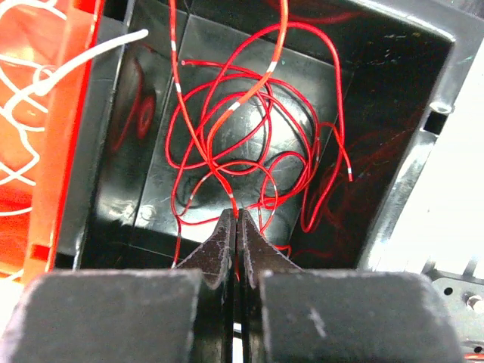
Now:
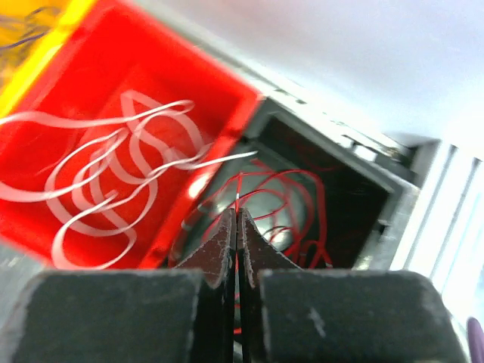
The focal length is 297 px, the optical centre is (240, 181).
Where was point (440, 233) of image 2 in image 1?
out of view
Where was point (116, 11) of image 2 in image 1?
out of view
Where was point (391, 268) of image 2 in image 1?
[451, 167]
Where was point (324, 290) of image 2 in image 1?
on the gripper
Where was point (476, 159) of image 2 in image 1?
out of view
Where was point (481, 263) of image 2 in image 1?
out of view
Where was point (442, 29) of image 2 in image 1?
out of view
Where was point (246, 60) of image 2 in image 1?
out of view
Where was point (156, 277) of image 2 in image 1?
on the gripper
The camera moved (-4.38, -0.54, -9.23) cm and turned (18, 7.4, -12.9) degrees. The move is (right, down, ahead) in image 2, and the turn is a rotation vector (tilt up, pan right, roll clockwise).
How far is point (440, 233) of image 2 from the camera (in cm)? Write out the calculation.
Match in image 1: out of view, so can't triangulate
Depth ≈ 29.3 cm
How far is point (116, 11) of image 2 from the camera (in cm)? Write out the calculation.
Match in image 1: out of view, so can't triangulate
Depth ≈ 18.4 cm
